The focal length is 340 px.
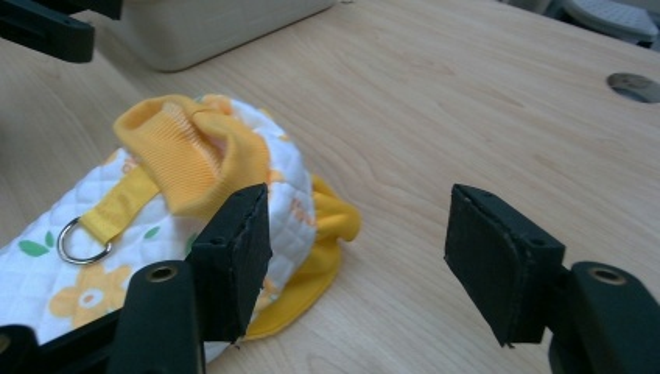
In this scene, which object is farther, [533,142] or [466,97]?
[466,97]

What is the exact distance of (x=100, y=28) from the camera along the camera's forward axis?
403 mm

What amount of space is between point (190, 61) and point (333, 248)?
26.1 cm

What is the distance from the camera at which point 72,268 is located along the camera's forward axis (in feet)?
0.471

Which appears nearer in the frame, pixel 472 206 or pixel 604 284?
pixel 604 284

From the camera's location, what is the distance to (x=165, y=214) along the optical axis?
15.3cm

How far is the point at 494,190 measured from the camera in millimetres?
241

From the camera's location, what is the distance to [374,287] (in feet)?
0.643

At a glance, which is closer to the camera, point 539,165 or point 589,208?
point 589,208

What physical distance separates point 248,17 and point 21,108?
228 mm

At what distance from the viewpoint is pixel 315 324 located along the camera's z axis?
18.3cm

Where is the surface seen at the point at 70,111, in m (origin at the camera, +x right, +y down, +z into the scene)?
(-0.233, -0.068, 0.303)

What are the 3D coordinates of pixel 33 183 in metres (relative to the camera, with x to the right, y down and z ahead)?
(-0.220, -0.003, 0.249)

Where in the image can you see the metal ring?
(80, 239)

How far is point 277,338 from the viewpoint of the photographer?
0.179 meters

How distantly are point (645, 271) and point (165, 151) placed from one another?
0.277 m

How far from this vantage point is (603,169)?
0.829 feet

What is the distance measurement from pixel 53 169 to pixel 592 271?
0.328m
